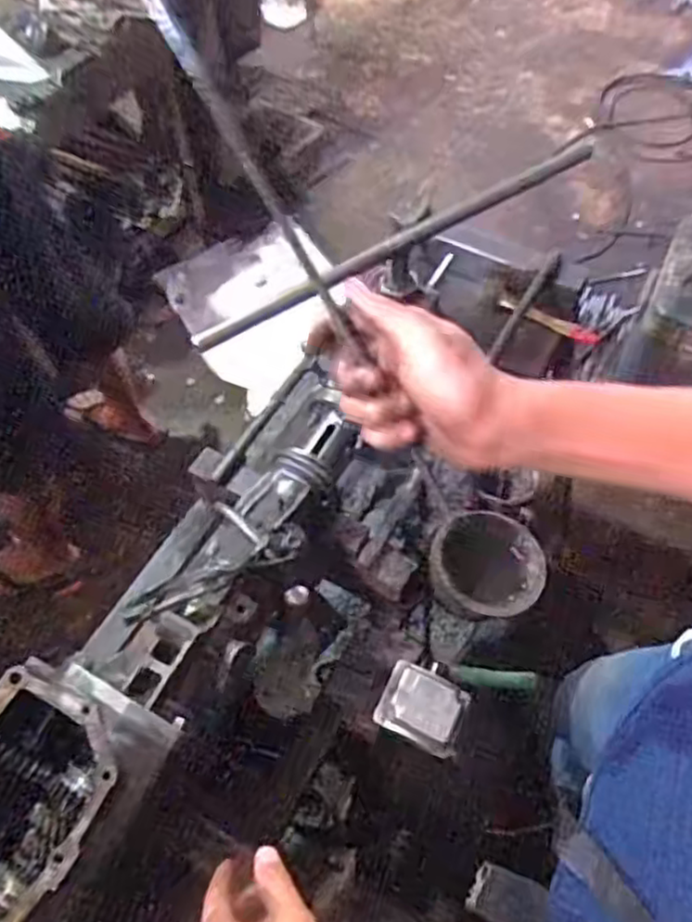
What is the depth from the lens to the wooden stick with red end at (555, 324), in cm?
98.4
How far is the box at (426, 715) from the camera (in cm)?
74.3
